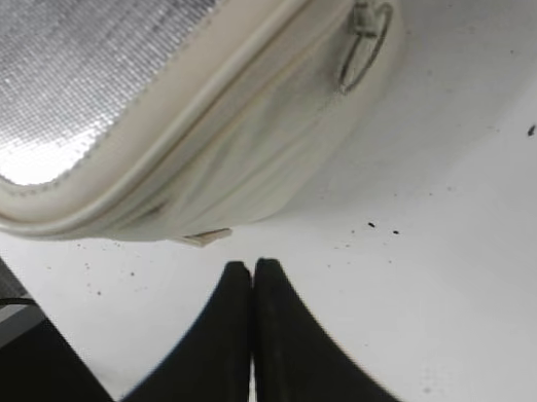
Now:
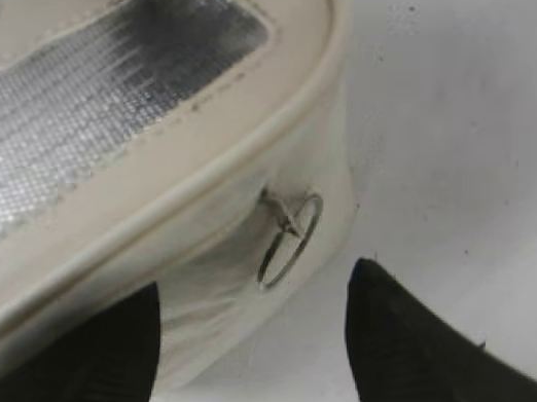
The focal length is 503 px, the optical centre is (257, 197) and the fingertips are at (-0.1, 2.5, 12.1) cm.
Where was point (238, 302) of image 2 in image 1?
[323, 118]
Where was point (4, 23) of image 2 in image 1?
out of view
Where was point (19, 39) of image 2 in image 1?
out of view
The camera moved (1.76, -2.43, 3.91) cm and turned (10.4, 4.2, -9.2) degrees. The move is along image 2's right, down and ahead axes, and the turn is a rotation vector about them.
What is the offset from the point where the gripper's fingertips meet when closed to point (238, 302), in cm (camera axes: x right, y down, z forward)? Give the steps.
Same point in image 1: (323, 118)
Lens distortion: small
Without the rotation = (323, 118) rotated by (-10.4, -4.2, 9.2) degrees = (290, 218)
Shift in y = 218 - 302 = -84 px
Pixels from centre = 218 - 197 = 21 px
Depth = (focal length × move down - pixels from centre × move ahead) / shift = (503 × (-2.43) - 21 × 3.91) / (-84) = (-1222.29 - 82.11) / (-84) = -1304.4 / (-84) = 15.5 cm
Right of the camera = (x - centre x) × depth / focal length = (238 - 257) × 15.5 / 503 = -0.6 cm
Down from the camera = (y - centre y) × depth / focal length = (302 - 197) × 15.5 / 503 = 3.2 cm
Offset = (right, down, depth) - fingertips = (-0.6, 3.2, 15.5) - (-0.1, 2.5, 12.1) = (-0.5, 0.7, 3.4) cm
Between the fingers? no
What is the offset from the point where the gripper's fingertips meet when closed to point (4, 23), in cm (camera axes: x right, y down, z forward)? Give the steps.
Same point in image 1: out of view, so can't triangulate
Estimated depth ≈ 11.7 cm
Right of the camera = (x - centre x) × depth / focal length = (4 - 257) × 11.7 / 503 = -5.9 cm
Down from the camera = (y - centre y) × depth / focal length = (23 - 197) × 11.7 / 503 = -4.0 cm
Offset = (right, down, depth) - fingertips = (-5.9, -4.0, 11.7) - (-0.1, 2.5, 12.1) = (-5.8, -6.5, -0.4) cm
Between the fingers? no
